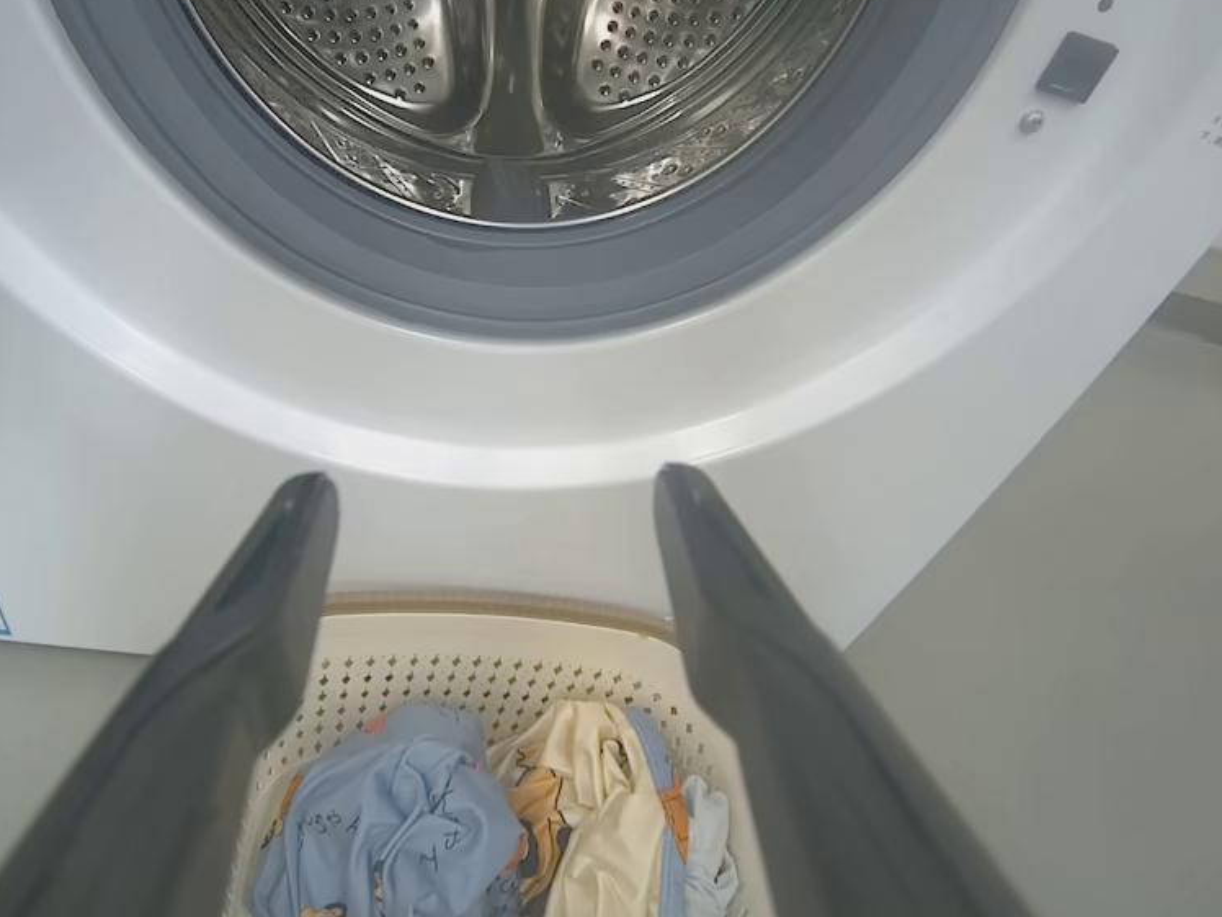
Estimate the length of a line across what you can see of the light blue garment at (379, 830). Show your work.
Real size ≈ 12.1 cm
Opposite edges: (276, 830), (520, 830)
Size in pixels = 520 - 276 = 244 px
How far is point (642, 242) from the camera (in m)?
0.341
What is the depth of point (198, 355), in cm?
34.9
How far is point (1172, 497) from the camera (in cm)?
88.3
